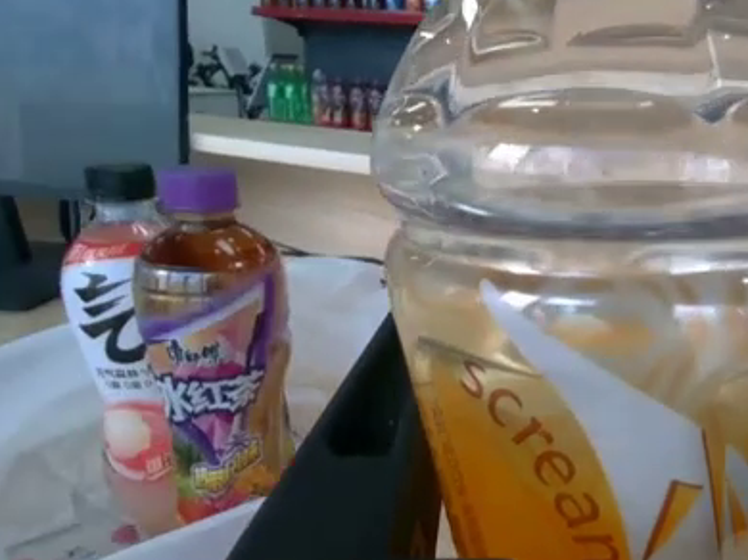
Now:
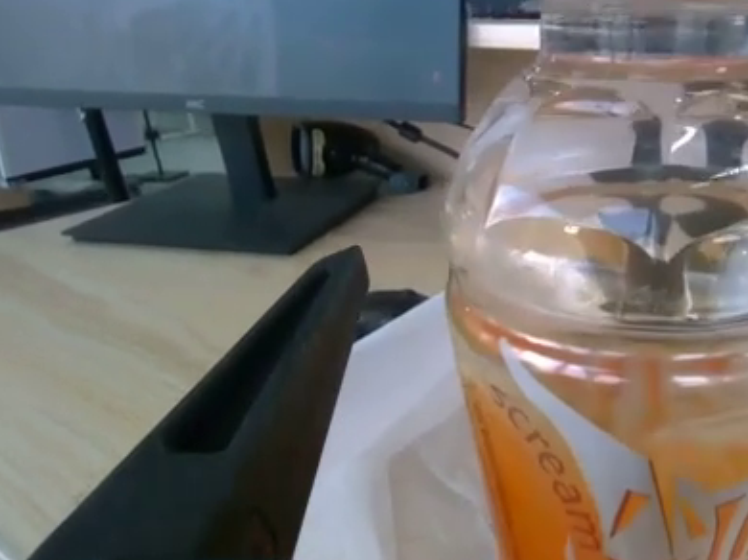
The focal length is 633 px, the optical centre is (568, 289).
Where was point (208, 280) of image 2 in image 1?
out of view
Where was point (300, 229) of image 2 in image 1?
[39, 289]
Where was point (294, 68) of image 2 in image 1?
[39, 157]
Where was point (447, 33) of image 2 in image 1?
[170, 138]
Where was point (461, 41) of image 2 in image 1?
[182, 144]
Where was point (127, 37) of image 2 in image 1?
out of view
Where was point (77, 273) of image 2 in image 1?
out of view
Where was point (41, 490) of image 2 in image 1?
out of view
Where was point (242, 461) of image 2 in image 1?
on the gripper
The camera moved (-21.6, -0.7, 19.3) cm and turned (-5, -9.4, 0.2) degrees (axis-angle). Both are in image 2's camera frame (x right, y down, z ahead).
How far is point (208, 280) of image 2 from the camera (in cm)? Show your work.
Match in image 1: out of view, so can't triangulate
Depth by eye ~ 51.8 cm
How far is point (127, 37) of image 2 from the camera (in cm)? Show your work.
Match in image 1: out of view, so can't triangulate
Depth by eye ~ 58.8 cm
